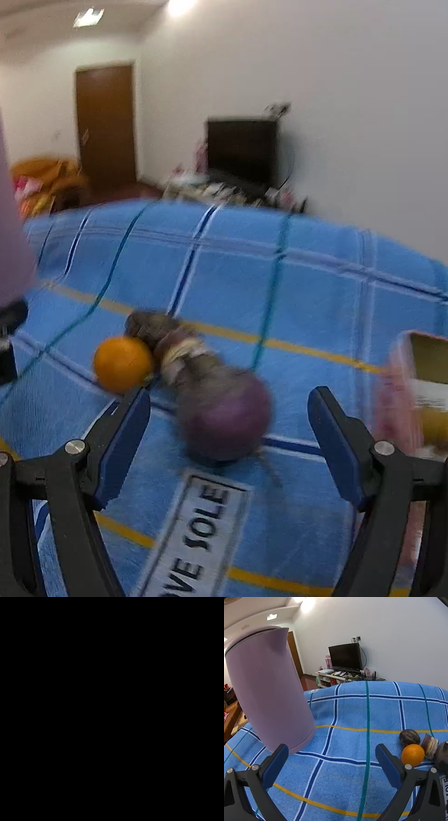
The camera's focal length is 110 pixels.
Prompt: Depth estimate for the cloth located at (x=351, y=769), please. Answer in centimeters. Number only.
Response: 14.0

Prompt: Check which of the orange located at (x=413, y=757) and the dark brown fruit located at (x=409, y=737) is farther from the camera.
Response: dark brown fruit

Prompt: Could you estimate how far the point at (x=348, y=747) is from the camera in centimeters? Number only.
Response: 17.7

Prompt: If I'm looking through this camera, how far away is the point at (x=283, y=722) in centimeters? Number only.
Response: 15.8

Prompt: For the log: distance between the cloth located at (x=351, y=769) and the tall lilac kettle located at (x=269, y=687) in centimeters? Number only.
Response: 17.4

